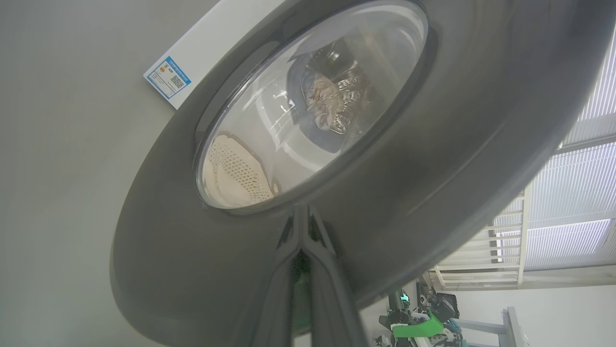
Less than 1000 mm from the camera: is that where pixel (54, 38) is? yes
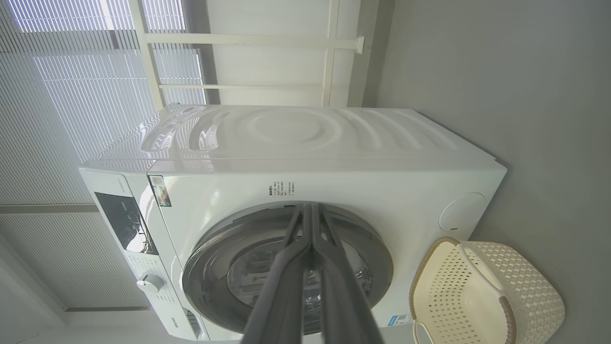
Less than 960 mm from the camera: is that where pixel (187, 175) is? yes
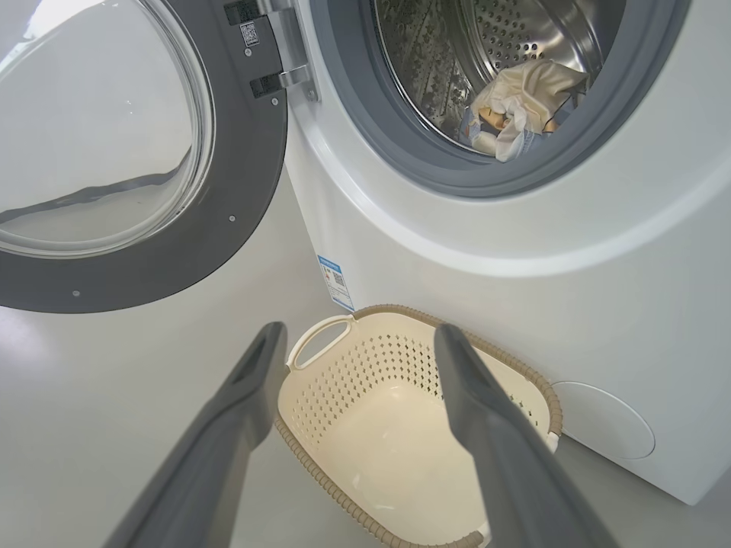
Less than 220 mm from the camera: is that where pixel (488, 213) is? no
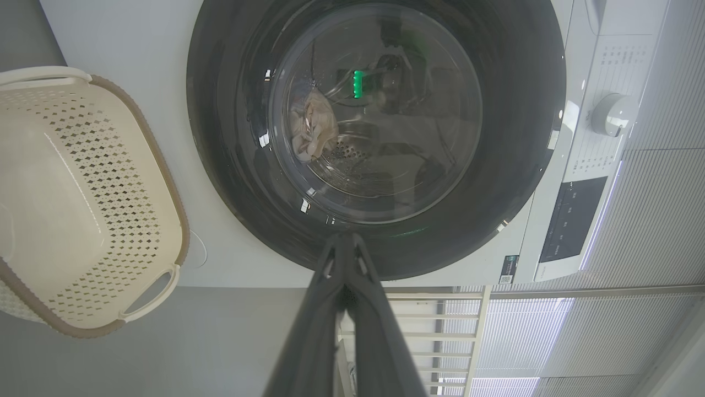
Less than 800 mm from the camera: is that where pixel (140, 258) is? yes
